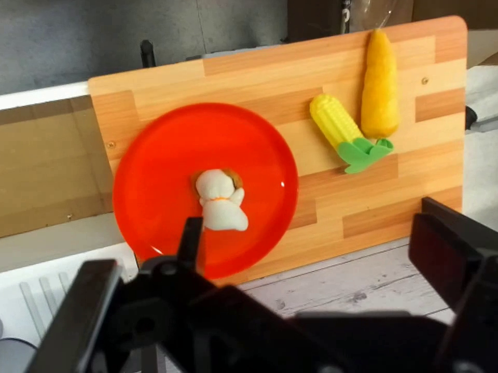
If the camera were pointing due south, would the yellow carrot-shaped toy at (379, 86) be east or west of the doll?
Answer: west
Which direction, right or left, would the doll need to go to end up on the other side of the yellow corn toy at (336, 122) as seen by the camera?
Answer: right
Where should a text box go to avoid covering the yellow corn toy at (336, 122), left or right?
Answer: left
